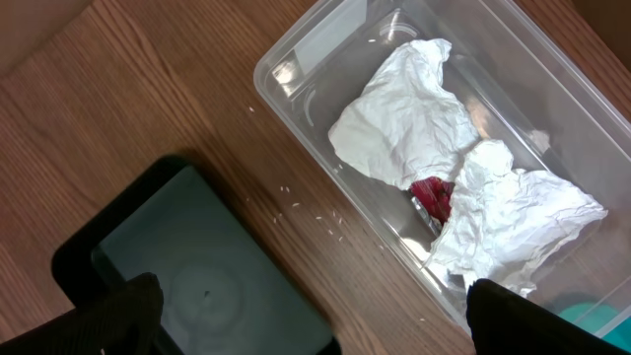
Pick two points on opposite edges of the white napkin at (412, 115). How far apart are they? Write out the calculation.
Real size ≈ 11.5 cm
Opposite edges: (371, 81), (462, 157)
Size in pixels = √((462 − 371)² + (157 − 81)²) = 119 px
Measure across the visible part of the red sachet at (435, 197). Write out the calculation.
Real size ≈ 3.4 cm
Opposite edges: (424, 206), (453, 184)
Size in pixels = √((453 − 424)² + (206 − 184)²) = 36 px
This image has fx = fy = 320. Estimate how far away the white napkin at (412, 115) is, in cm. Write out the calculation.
Depth = focal length × real size ÷ size in pixels = 320 × 11.5 ÷ 119 = 30.9 cm
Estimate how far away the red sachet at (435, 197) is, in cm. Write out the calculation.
Depth = focal length × real size ÷ size in pixels = 320 × 3.4 ÷ 36 = 30.2 cm
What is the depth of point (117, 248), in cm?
35.9
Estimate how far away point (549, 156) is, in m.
0.32
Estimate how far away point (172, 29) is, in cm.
36.2
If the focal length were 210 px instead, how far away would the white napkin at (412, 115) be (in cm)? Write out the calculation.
Depth = focal length × real size ÷ size in pixels = 210 × 11.5 ÷ 119 = 20.3 cm
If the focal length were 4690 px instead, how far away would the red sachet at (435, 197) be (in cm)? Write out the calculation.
Depth = focal length × real size ÷ size in pixels = 4690 × 3.4 ÷ 36 = 442.9 cm
